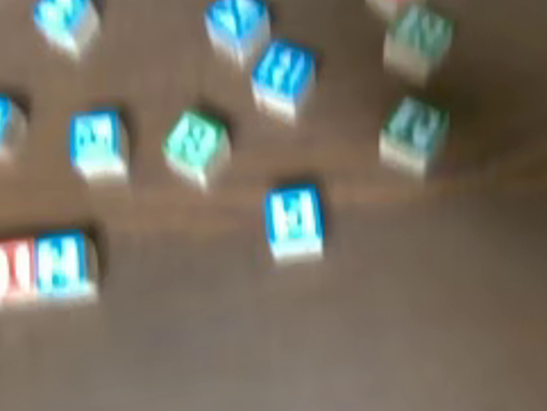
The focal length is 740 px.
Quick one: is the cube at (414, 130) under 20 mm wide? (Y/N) N.
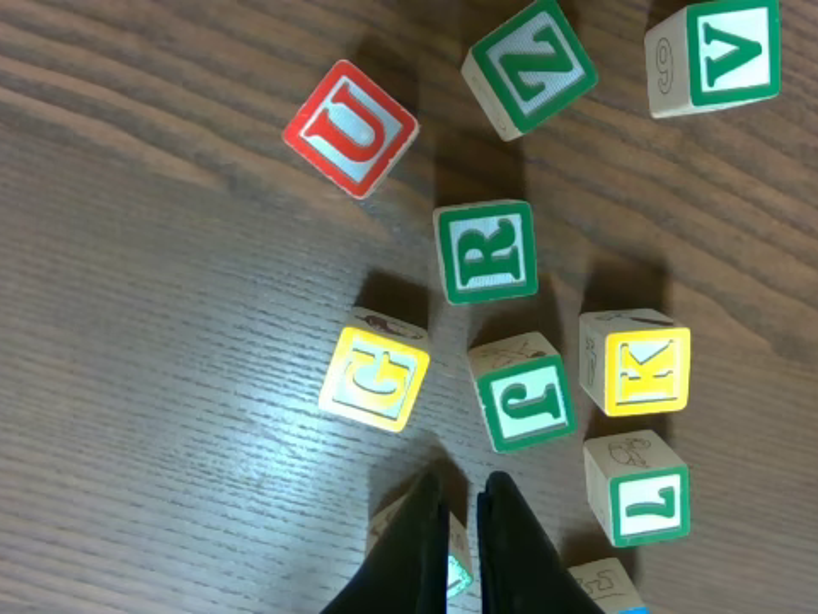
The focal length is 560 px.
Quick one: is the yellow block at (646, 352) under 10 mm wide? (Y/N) N.
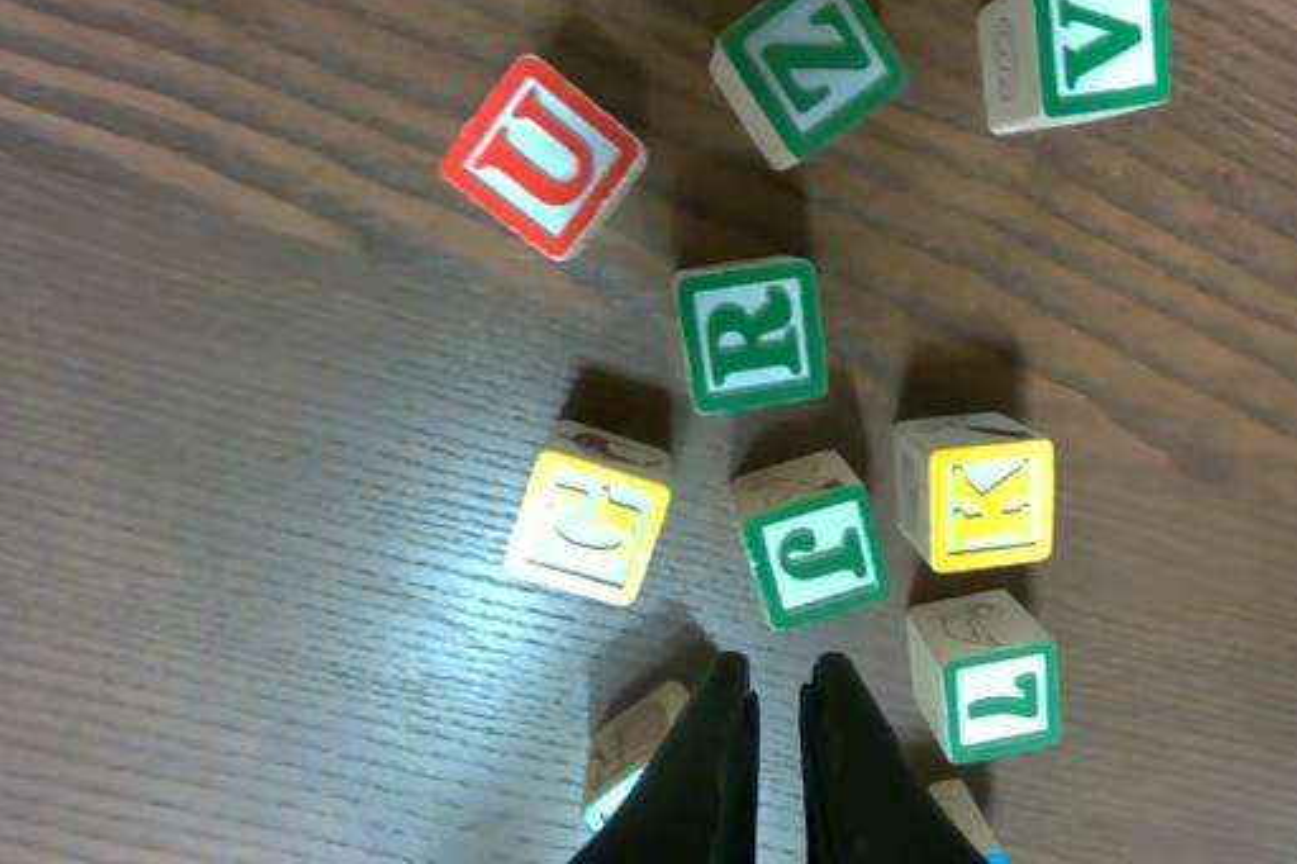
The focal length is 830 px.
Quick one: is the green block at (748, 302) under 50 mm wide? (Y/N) Y.
